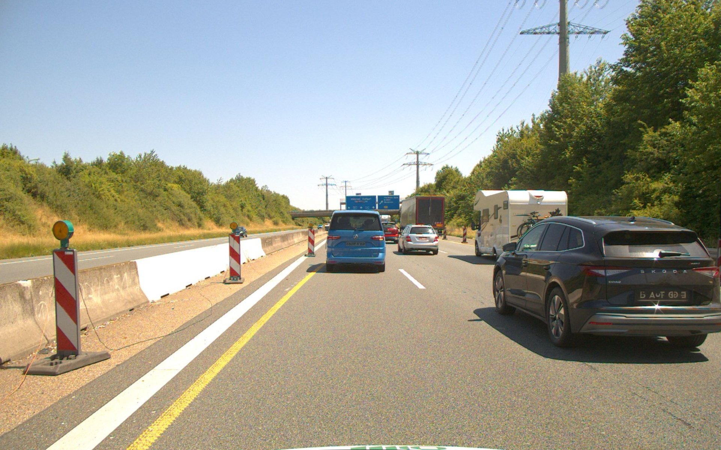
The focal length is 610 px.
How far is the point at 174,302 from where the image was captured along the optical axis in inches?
456

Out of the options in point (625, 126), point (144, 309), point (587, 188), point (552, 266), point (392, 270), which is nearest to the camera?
point (552, 266)

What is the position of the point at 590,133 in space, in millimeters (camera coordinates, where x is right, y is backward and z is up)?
(17791, -48026, 6643)

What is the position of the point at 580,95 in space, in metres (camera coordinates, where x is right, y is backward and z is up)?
(20.11, -56.86, 11.28)

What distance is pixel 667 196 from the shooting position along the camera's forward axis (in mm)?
29522

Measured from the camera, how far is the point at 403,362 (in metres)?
6.57

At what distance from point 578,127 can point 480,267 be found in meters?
33.3

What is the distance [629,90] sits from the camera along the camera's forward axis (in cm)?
4040

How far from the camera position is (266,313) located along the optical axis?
400 inches

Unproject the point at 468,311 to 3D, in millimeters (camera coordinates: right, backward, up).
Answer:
(1773, -10550, -1495)

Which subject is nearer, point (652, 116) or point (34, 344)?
point (34, 344)

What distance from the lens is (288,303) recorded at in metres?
11.4

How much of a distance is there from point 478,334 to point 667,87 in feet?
110

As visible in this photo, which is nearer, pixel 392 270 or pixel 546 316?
pixel 546 316

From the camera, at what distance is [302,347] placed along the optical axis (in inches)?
293

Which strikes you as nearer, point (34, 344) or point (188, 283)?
point (34, 344)

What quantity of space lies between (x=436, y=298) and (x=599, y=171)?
1492 inches

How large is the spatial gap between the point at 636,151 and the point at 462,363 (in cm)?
3097

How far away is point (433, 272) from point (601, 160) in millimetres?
30743

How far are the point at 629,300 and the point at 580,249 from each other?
3.98 feet

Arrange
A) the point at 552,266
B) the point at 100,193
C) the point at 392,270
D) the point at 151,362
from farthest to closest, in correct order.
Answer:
the point at 100,193 → the point at 392,270 → the point at 552,266 → the point at 151,362

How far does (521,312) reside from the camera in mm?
10080

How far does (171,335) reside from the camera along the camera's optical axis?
8089 millimetres
